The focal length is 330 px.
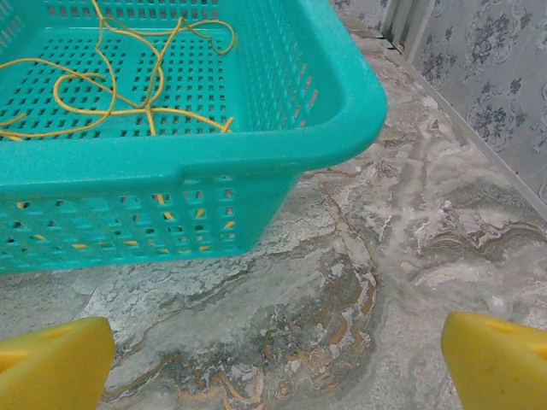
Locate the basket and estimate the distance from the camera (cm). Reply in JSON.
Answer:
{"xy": [282, 145], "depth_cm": 8.6}

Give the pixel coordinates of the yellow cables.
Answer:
[128, 111]

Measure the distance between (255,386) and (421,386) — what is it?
0.07 m

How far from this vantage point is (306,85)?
14.0 centimetres

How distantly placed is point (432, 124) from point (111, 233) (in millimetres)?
262

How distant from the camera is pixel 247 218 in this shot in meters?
0.14

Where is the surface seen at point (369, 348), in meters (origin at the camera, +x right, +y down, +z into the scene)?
(0.045, 0.068, 0.157)

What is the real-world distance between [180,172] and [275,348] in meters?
0.11

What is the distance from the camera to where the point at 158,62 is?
0.956 feet

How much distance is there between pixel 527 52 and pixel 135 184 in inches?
14.36

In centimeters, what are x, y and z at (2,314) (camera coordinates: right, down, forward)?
(-12.7, 5.1, 15.5)

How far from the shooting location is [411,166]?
0.24m

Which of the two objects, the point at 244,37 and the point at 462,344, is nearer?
the point at 462,344

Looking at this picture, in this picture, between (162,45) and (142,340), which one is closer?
(142,340)

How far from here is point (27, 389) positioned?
0.06 meters

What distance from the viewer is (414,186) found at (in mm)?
231

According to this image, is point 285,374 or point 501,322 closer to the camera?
point 501,322

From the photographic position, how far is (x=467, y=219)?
0.21 metres

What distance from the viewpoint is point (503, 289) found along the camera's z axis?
18.3 cm
